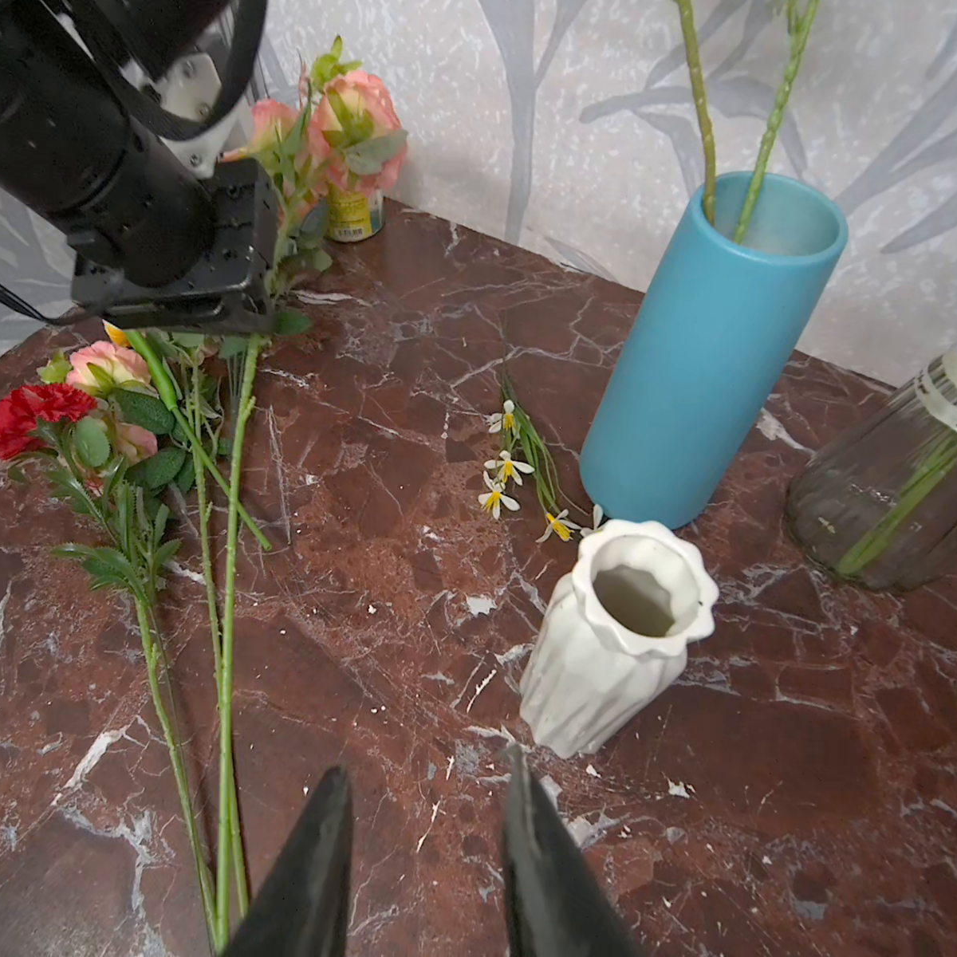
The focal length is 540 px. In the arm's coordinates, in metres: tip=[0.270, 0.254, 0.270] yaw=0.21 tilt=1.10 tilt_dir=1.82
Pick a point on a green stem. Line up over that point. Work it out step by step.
Green stem: pixel (226, 715)
Where the gripper would land: (458, 869)
Gap right in the picture ≈ -0.151 m
Gap up in the picture ≈ 0.077 m
Picture right, in the arm's axes = (cos(yaw), sin(yaw)) = (cos(0.21), sin(0.21)) = (0.978, 0.208)
Picture up, in the arm's axes = (-sin(yaw), cos(yaw)) = (-0.208, 0.978)
Move = gap right × picture right + gap up × picture up = -0.151 × (0.978, 0.208) + 0.077 × (-0.208, 0.978) = (-0.164, 0.044) m
New position = tip + move = (0.270, 0.254) + (-0.164, 0.044) = (0.106, 0.298) m
Length of the move = √((-0.164)² + 0.044²) = 0.170 m
Lined up before the move (within 0.02 m)? 0.170 ≥ 0.02, so no
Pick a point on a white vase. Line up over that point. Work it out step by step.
White vase: pixel (636, 596)
Where the gripper would land: (458, 869)
Gap right in the picture ≈ 0.081 m
Gap up in the picture ≈ 0.085 m
Picture right, in the arm's axes = (cos(yaw), sin(yaw)) = (cos(0.21), sin(0.21)) = (0.978, 0.208)
Picture up, in the arm's axes = (-sin(yaw), cos(yaw)) = (-0.208, 0.978)
Move = gap right × picture right + gap up × picture up = 0.081 × (0.978, 0.208) + 0.085 × (-0.208, 0.978) = (0.062, 0.100) m
New position = tip + move = (0.270, 0.254) + (0.062, 0.100) = (0.332, 0.354) m
Length of the move = √(0.062² + 0.100²) = 0.118 m
Lined up before the move (within 0.02 m)? 0.118 ≥ 0.02, so no
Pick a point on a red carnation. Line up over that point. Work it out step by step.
Red carnation: pixel (56, 403)
Where the gripper would land: (458, 869)
Gap right in the picture ≈ -0.287 m
Gap up in the picture ≈ 0.259 m
Picture right, in the arm's axes = (cos(yaw), sin(yaw)) = (cos(0.21), sin(0.21)) = (0.978, 0.208)
Picture up, in the arm's axes = (-sin(yaw), cos(yaw)) = (-0.208, 0.978)
Move = gap right × picture right + gap up × picture up = -0.287 × (0.978, 0.208) + 0.259 × (-0.208, 0.978) = (-0.335, 0.194) m
New position = tip + move = (0.270, 0.254) + (-0.335, 0.194) = (-0.065, 0.448) m
Length of the move = √((-0.335)² + 0.194²) = 0.387 m
Lined up before the move (within 0.02 m)? 0.387 ≥ 0.02, so no
